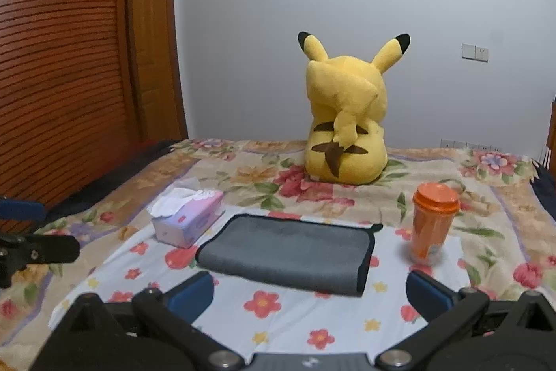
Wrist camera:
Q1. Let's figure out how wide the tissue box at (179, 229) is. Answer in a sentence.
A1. The tissue box at (179, 229) is approximately 7.4 cm in width.

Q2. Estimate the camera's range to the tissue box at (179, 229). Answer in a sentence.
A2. Measured from the camera, the tissue box at (179, 229) is 52.2 cm away.

